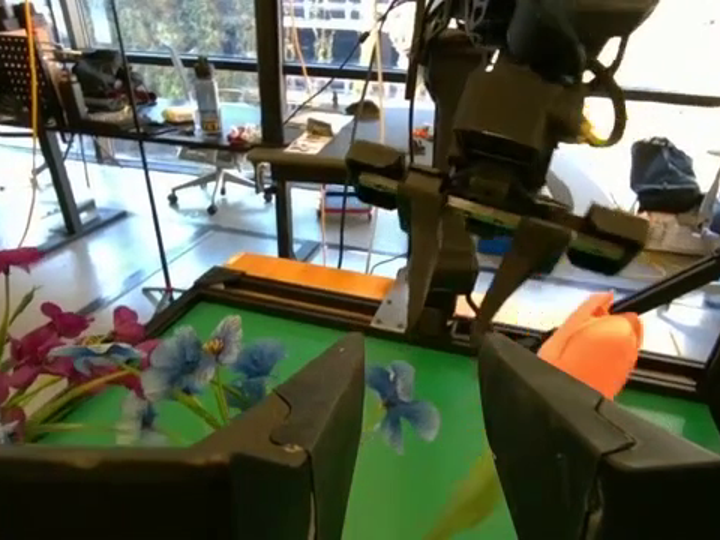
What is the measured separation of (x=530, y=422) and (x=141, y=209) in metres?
3.641

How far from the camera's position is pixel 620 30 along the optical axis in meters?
0.235

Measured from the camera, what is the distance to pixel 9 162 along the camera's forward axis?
12.271 feet

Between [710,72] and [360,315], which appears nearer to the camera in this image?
[360,315]

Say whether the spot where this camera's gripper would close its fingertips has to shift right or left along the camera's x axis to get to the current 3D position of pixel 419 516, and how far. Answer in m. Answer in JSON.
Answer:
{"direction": "right", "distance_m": 0.041}

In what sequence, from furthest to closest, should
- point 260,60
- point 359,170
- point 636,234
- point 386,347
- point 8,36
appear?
point 8,36 > point 260,60 > point 386,347 > point 359,170 > point 636,234

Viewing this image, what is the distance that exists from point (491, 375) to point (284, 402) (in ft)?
0.141

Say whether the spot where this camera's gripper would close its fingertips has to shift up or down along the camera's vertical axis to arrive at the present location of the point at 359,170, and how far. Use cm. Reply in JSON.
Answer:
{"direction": "up", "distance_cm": 8.3}

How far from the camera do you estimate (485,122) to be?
25.2cm

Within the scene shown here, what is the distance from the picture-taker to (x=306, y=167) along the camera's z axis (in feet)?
3.316

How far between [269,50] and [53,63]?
1582mm

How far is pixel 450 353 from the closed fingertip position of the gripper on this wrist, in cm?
58.0

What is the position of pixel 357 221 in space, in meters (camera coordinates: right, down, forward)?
(-0.011, -0.311, 3.123)

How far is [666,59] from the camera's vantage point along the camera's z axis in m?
2.870

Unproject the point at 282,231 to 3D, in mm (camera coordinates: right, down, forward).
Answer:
(-384, -191, 2456)

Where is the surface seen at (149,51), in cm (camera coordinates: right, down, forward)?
(-149.5, -155.1, 350.3)

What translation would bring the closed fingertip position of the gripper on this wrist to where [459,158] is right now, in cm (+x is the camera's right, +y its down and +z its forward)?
(4.4, -8.5, 17.3)

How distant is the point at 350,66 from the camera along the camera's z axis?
3.215 metres

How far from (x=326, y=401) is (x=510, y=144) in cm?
21.5

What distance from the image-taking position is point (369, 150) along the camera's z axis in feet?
0.976

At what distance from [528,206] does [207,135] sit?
197.9cm

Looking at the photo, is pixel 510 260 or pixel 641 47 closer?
pixel 510 260

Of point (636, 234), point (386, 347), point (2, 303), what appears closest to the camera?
point (636, 234)

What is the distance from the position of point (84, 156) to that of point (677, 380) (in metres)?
4.201

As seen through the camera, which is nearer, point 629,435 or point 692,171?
point 629,435

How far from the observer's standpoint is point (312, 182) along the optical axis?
1031mm

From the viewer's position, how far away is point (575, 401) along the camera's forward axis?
7.1 centimetres
